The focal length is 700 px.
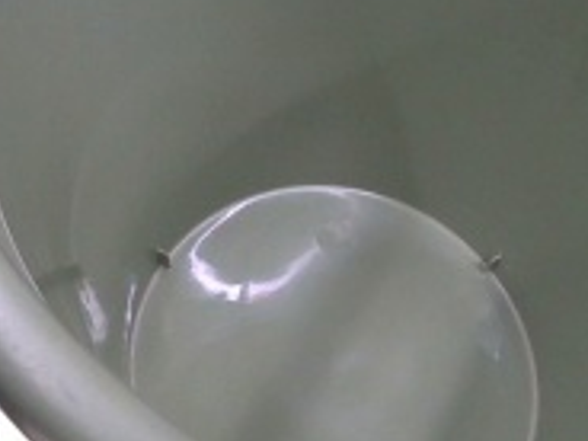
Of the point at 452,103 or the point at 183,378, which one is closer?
the point at 183,378

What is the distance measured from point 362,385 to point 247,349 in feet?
0.104

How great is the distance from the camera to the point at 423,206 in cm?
20.6

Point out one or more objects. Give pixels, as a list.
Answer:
- bucket (308, 107)

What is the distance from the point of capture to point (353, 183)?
204mm

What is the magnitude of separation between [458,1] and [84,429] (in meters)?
0.158

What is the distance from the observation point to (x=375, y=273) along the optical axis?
0.643 ft

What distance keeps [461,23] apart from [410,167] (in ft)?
0.135

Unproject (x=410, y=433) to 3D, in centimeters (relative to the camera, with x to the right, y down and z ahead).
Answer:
(3.0, 5.5, 17.8)

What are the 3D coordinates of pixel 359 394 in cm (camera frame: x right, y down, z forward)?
(1.7, 4.6, 18.1)

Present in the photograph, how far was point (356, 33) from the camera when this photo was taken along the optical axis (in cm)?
18.8

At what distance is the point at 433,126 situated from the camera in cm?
19.9

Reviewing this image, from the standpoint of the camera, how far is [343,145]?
200 millimetres

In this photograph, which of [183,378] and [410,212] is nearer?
[183,378]

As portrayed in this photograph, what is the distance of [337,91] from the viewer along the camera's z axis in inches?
7.62

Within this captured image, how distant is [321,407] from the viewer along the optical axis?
17.8 cm
